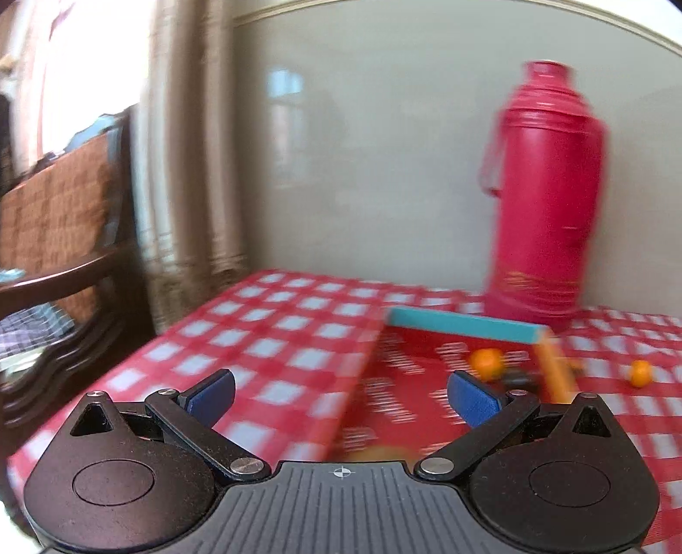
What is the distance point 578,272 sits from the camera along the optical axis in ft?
1.100

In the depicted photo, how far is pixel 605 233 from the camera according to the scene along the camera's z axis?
416mm

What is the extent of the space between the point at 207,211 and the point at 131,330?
0.328m

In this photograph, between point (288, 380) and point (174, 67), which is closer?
point (288, 380)

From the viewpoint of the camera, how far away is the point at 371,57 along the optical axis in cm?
46.7

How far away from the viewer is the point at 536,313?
36.0cm

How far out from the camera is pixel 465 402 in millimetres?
116

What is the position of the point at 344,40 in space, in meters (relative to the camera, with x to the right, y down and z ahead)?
(0.005, -0.427, 0.469)

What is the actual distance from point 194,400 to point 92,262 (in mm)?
597

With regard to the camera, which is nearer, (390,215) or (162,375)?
(162,375)

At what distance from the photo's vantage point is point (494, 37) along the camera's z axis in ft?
1.255

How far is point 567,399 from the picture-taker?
18.5 centimetres

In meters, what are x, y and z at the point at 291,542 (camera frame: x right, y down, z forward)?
(-0.008, 0.042, 0.038)

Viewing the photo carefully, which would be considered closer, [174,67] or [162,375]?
[162,375]

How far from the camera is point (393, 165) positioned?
0.519 meters

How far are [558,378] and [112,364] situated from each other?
77.6 centimetres

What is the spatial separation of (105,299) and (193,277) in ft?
0.833
